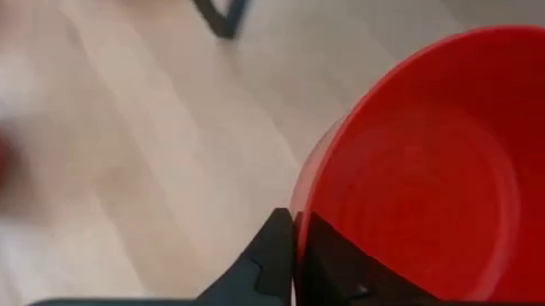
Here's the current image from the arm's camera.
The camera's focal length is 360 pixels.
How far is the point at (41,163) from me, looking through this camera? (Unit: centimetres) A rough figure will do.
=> 29
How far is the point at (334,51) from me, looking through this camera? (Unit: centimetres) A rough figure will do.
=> 27
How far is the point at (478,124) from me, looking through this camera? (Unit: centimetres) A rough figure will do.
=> 14
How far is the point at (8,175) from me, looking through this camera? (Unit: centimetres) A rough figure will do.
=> 29
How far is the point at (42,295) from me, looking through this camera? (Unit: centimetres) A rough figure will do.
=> 27
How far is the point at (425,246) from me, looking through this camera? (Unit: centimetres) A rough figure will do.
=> 15
